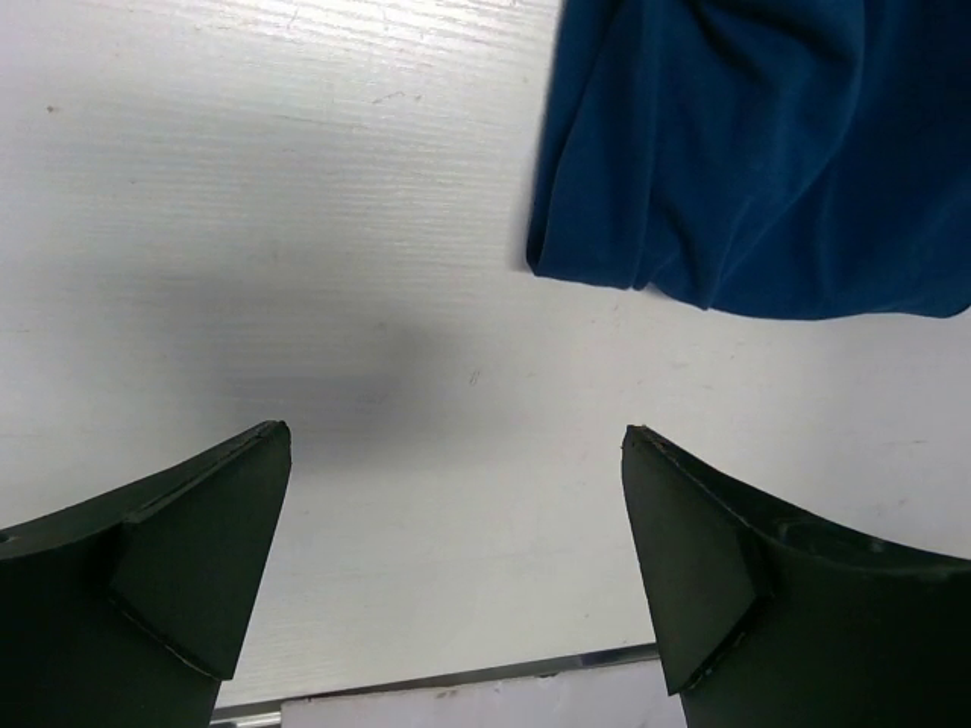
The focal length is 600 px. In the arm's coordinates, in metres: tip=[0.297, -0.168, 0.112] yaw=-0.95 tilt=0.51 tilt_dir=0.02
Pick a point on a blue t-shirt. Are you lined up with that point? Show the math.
Blue t-shirt: at (753, 158)
Where the gripper would land: (386, 303)
Offset right in the picture ≈ 0.122 m
Offset up in the picture ≈ 0.055 m
Picture right, in the arm's axes = (cos(yaw), sin(yaw)) = (cos(-0.95), sin(-0.95)) = (0.582, -0.813)
Picture up, in the arm's axes = (-sin(yaw), cos(yaw)) = (0.813, 0.582)
Move = offset right · picture right + offset up · picture up = 0.122 · (0.582, -0.813) + 0.055 · (0.813, 0.582) = (0.116, -0.067) m
New position = tip + move = (0.297, -0.168) + (0.116, -0.067) = (0.413, -0.235) m
Length of the move = √(0.116² + (-0.067)²) = 0.134 m
Lined up (within 0.02 m)? 0.134 ≥ 0.02, so no
